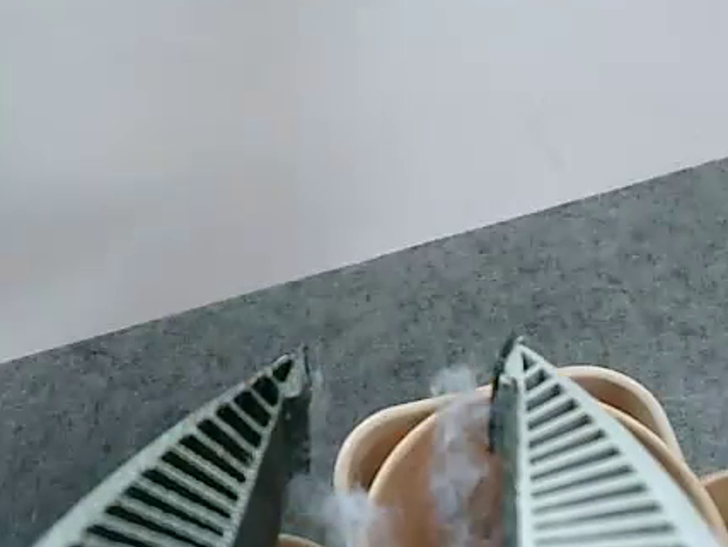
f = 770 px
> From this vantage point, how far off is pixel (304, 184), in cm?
34.8
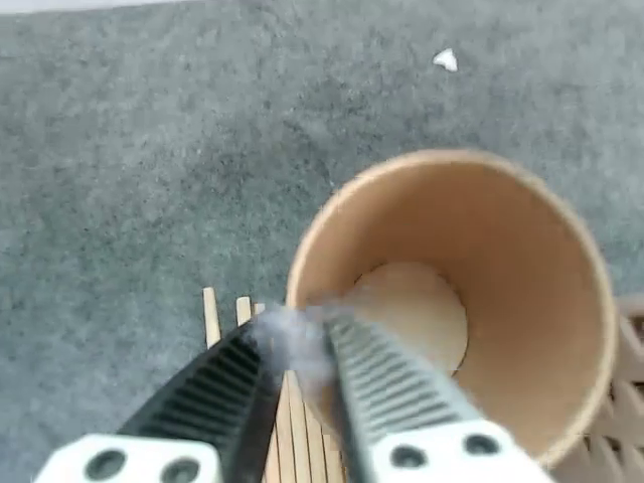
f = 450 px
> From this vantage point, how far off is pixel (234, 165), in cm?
21.3
